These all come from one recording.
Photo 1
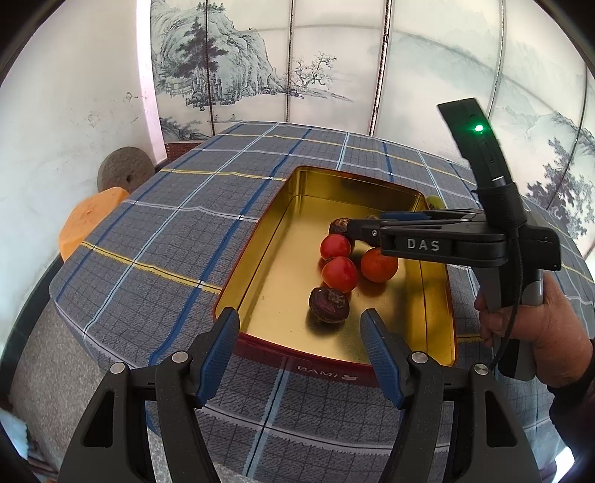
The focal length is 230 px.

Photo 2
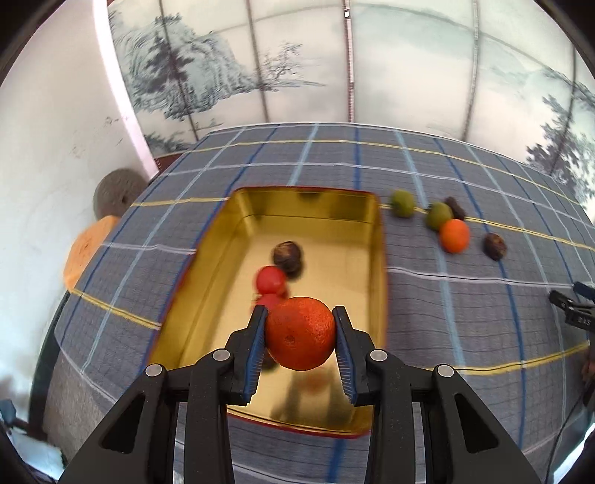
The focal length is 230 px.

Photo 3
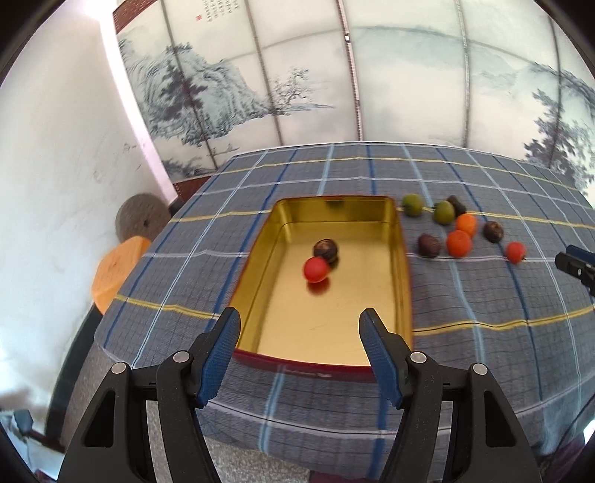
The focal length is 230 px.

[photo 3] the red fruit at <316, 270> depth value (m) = 0.264
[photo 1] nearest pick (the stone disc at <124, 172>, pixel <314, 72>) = pixel <314, 72>
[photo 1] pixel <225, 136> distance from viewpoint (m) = 0.518
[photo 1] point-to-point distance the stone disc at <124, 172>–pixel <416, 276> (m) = 1.619
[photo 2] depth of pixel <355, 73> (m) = 0.636
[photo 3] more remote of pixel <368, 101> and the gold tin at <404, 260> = pixel <368, 101>
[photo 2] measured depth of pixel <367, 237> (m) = 0.265
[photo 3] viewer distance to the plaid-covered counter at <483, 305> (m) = 0.202
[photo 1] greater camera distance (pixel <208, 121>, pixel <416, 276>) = pixel <208, 121>
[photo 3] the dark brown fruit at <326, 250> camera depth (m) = 0.288
